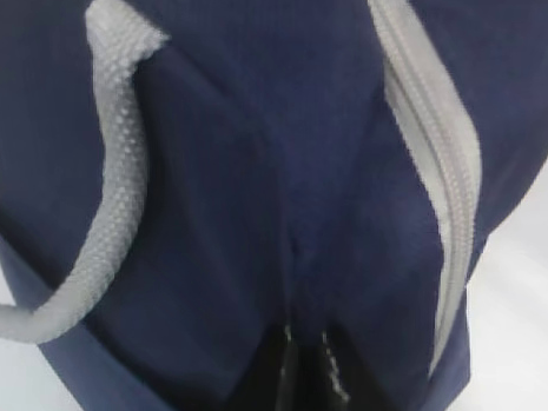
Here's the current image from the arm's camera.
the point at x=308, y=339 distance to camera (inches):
4.2
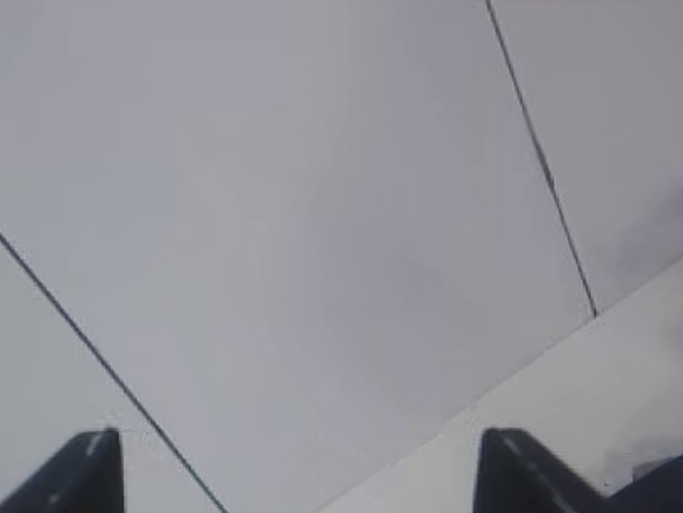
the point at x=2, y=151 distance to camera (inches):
21.0
